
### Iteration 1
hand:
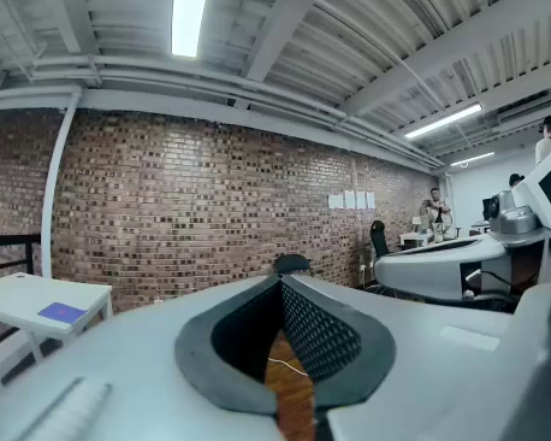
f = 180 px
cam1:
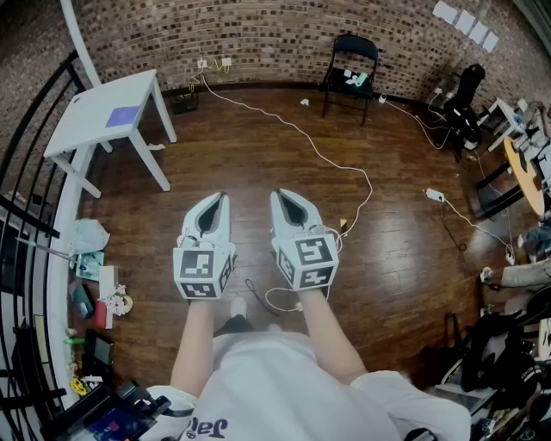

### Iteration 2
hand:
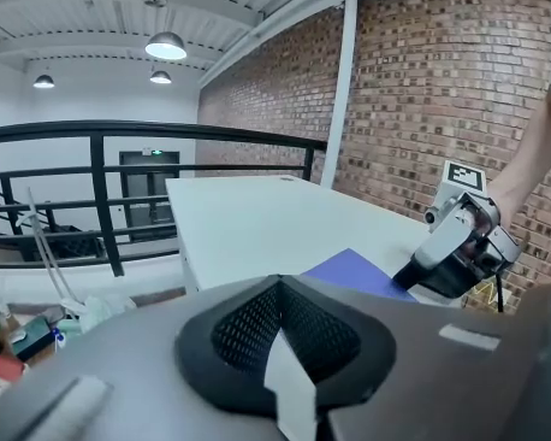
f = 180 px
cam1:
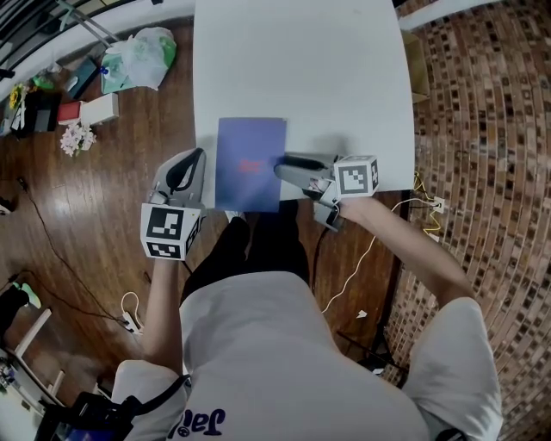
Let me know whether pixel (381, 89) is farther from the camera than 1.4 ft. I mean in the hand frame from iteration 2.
Yep

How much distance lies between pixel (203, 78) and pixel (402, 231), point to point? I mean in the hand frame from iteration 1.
That's roughly 15.1 ft.

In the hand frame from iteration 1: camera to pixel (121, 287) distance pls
Around 4.9 ft.

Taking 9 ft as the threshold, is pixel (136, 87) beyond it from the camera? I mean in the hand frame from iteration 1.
Nope

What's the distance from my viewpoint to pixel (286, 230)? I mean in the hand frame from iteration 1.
The depth is 7.6 ft.

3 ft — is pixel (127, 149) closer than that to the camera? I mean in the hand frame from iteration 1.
Nope

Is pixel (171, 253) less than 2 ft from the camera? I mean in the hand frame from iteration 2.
Nope

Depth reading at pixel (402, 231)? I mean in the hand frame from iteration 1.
It's about 11.9 ft away.

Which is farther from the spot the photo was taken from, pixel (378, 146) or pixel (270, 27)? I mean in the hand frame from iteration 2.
Farther: pixel (270, 27)

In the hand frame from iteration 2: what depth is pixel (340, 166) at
4.6 ft, roughly.

